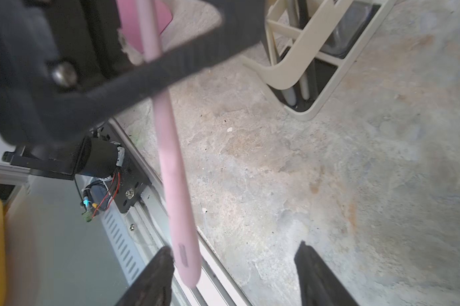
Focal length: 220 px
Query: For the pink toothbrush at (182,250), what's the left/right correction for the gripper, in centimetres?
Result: 2.2 centimetres to the left
